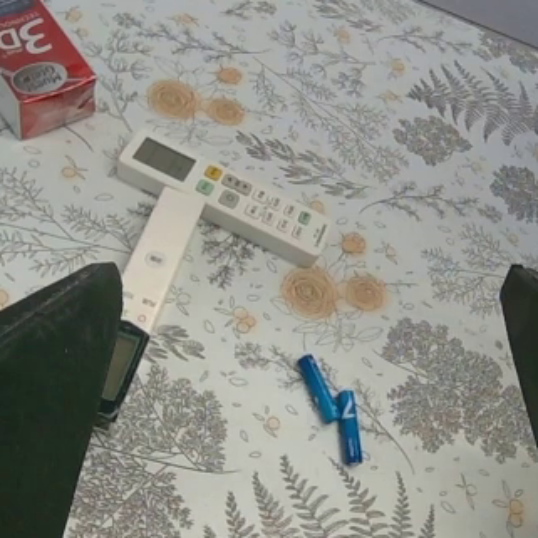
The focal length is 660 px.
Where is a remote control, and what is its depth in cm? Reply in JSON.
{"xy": [243, 206], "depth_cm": 44.2}
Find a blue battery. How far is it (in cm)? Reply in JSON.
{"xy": [310, 372], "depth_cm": 40.4}
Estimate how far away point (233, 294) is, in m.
0.425
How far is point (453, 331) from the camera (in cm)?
46.5
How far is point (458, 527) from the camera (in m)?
0.389
